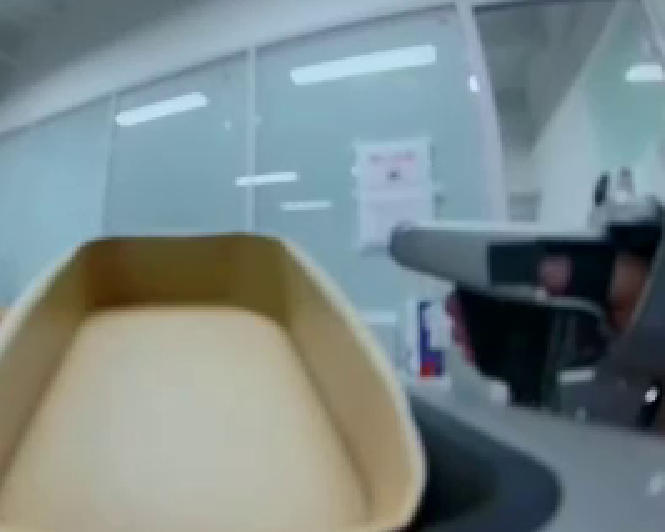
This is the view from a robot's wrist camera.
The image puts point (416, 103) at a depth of 1.63 meters.
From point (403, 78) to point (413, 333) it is 1.08 meters.
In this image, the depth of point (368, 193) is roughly 1.66 meters.
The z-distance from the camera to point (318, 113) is 1.72 meters.
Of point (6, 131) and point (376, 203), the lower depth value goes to point (376, 203).
